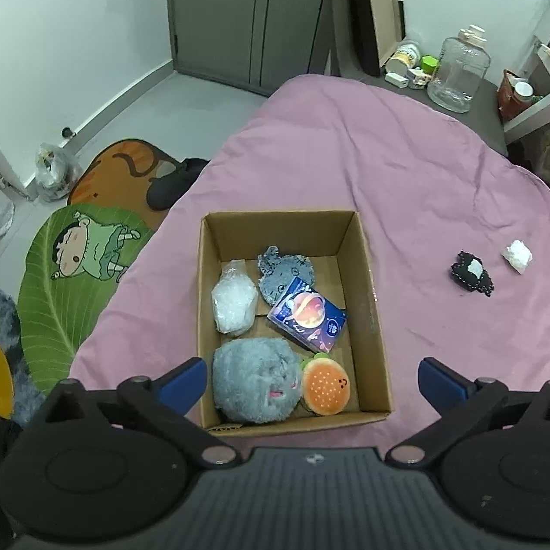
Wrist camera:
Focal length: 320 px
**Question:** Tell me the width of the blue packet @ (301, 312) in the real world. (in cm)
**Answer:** 7.2 cm

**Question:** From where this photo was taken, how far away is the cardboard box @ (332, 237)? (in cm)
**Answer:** 35.5 cm

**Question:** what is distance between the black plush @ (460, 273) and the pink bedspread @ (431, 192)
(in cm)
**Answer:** 14.3 cm

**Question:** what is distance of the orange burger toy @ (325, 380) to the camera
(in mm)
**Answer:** 303 mm

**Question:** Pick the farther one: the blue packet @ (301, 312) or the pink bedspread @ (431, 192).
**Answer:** the pink bedspread

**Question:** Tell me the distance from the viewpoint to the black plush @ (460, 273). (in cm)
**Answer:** 40.6 cm

